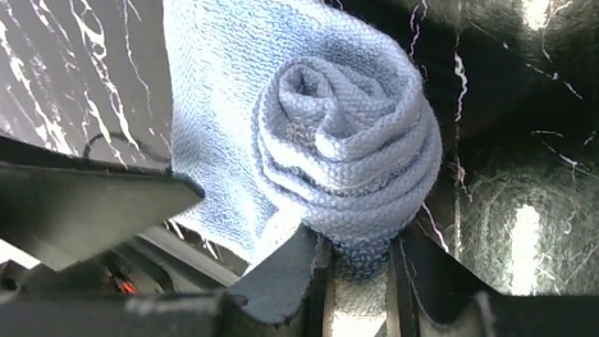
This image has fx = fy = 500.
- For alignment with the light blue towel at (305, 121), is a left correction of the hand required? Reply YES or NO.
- YES.
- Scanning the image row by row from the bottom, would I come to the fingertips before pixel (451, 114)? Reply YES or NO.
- YES.
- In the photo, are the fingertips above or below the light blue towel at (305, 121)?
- Below.
